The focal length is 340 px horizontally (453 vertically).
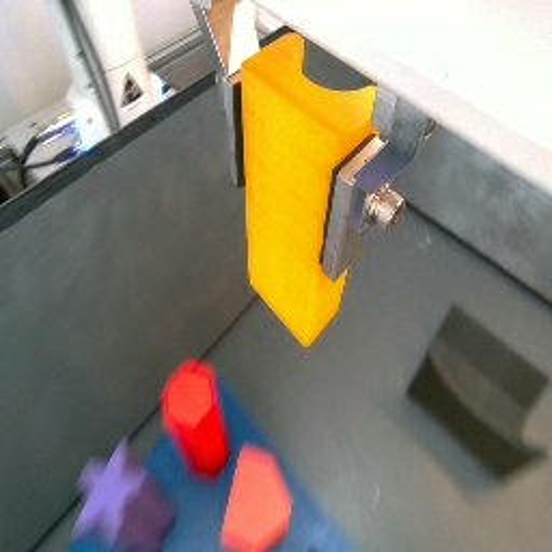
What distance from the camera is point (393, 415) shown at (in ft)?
1.32

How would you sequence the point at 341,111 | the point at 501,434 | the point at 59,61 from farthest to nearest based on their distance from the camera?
the point at 59,61
the point at 501,434
the point at 341,111

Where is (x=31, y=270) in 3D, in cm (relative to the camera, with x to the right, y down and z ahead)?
(-23.3, -0.6, 32.7)

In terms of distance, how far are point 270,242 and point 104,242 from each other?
27.2cm

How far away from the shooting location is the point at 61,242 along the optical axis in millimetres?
342

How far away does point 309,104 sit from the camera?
0.366 ft

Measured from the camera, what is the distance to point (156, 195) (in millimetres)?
396

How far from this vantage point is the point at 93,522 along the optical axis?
0.22 m

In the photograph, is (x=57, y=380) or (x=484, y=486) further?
(x=484, y=486)

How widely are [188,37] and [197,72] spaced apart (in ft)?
0.34

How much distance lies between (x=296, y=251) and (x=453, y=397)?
0.983 ft

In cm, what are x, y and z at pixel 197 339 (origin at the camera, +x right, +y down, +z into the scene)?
(-9.1, 5.8, 42.5)

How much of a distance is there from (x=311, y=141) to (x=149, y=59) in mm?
854

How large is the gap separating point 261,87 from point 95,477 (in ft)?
0.72

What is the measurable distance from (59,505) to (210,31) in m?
0.38

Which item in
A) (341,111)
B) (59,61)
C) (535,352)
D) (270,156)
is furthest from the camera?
(59,61)

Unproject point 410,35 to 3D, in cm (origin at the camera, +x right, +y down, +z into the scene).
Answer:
(3.1, -4.0, 7.3)

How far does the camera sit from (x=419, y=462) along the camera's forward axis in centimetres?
37.8

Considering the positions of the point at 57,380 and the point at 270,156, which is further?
the point at 57,380

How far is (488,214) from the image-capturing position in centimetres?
50.4

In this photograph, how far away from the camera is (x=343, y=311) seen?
0.47m

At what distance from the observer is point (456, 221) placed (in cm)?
52.6
